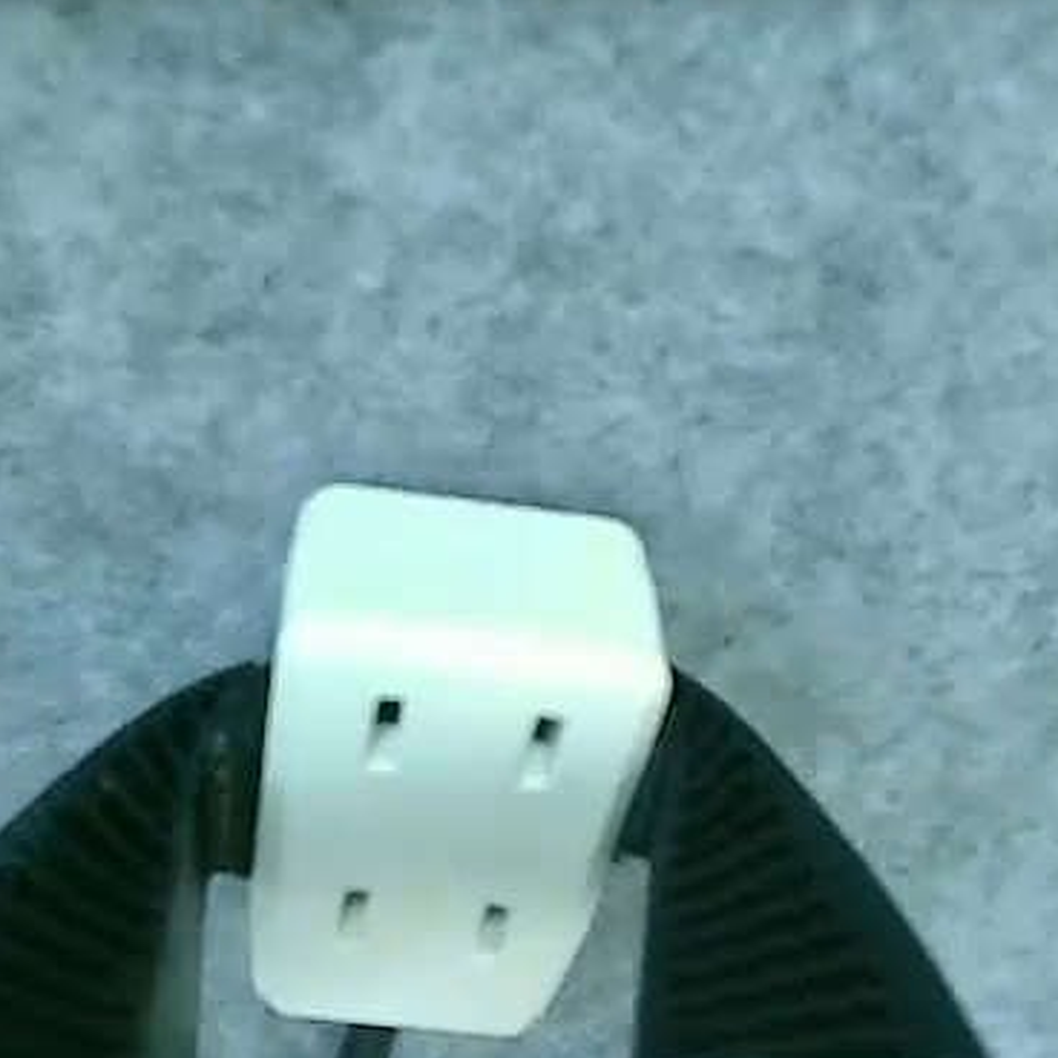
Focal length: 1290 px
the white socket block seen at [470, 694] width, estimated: 3.3 centimeters
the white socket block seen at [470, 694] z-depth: 10.9 centimeters
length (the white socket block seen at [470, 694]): 5.6 centimeters
